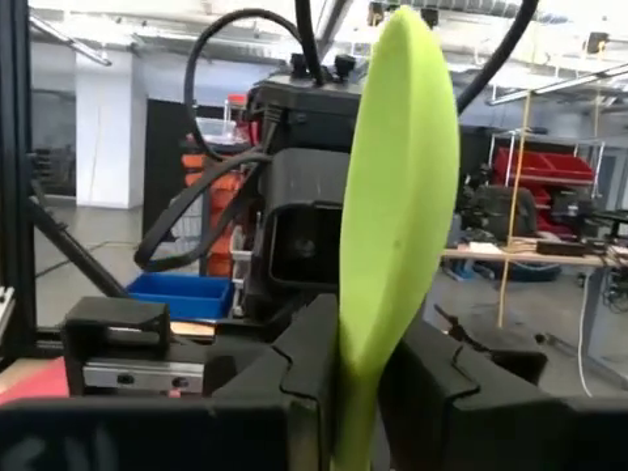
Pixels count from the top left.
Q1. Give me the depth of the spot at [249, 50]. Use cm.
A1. 460.7 cm.

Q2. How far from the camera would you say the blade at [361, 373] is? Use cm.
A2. 7.7 cm.

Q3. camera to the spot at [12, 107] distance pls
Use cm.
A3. 54.7 cm.

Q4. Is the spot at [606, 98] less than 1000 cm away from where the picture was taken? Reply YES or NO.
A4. YES.

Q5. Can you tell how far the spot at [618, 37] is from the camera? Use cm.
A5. 414.8 cm.

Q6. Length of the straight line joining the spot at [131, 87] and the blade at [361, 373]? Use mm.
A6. 5232 mm.

